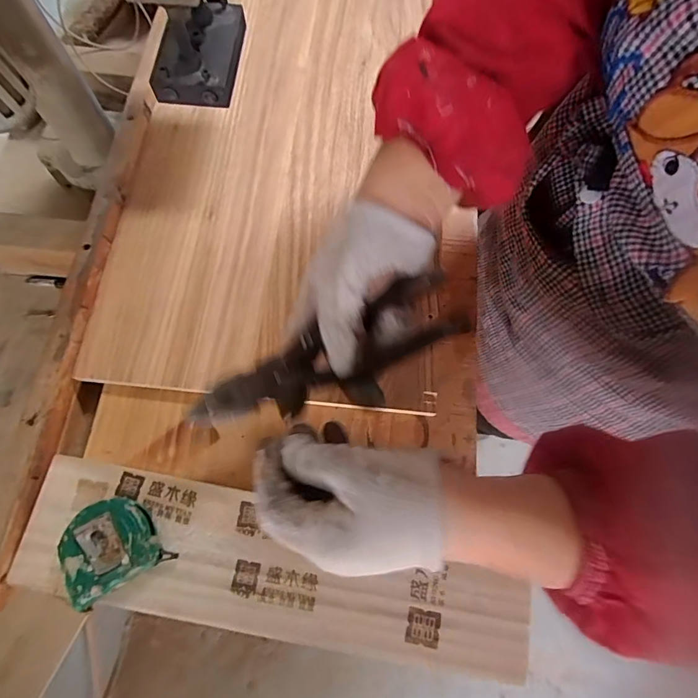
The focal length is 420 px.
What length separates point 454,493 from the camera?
0.21m

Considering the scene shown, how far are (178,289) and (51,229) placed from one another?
18.6 centimetres

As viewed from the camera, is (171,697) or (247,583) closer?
(247,583)

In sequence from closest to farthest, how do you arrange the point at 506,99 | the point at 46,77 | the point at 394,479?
1. the point at 394,479
2. the point at 506,99
3. the point at 46,77

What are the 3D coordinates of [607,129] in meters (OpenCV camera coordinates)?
(0.184, -0.156, 0.303)

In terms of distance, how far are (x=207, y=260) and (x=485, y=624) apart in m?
0.37

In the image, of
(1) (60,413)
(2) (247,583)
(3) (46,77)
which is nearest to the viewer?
(2) (247,583)

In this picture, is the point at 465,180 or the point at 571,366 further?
the point at 571,366

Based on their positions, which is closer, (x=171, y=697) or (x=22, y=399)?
(x=22, y=399)

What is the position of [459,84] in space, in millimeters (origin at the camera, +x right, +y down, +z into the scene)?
(63, -149, 240)

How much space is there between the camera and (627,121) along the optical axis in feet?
0.76

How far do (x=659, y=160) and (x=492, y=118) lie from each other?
0.09 meters

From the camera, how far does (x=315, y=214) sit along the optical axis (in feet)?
1.34

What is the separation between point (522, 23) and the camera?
0.801 feet

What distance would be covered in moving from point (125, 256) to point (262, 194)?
0.14 meters

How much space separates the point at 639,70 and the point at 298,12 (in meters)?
0.42

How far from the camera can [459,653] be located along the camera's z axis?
293 mm

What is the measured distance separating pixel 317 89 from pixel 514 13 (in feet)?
0.85

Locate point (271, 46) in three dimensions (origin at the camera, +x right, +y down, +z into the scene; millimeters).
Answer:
(-85, -331, 466)

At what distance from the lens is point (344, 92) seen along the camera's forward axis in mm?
451

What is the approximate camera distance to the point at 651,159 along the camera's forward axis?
0.22m

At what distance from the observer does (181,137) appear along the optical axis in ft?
1.41

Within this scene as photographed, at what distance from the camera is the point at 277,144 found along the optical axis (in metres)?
0.43
